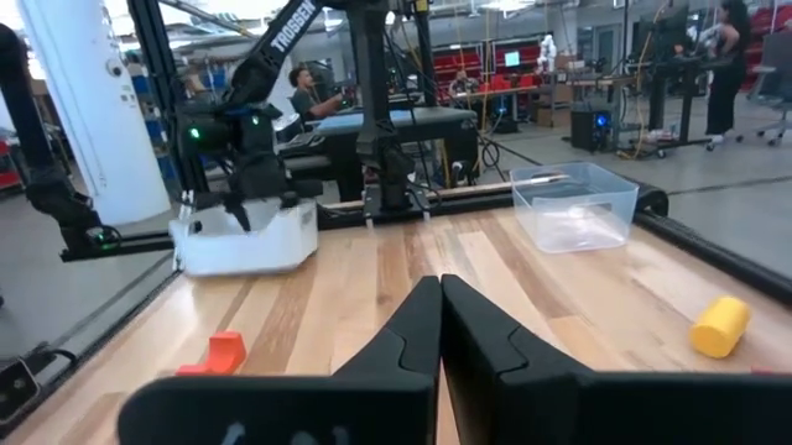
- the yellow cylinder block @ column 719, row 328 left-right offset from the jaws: 25 cm to the right
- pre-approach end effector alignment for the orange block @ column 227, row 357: 18 cm to the left / 20 cm down
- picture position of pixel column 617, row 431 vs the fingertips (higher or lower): lower
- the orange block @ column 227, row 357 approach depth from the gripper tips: 22 cm
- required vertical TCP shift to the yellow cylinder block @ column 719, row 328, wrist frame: 14 cm down
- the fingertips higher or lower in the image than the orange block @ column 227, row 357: higher
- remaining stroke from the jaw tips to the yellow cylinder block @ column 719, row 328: 18 cm
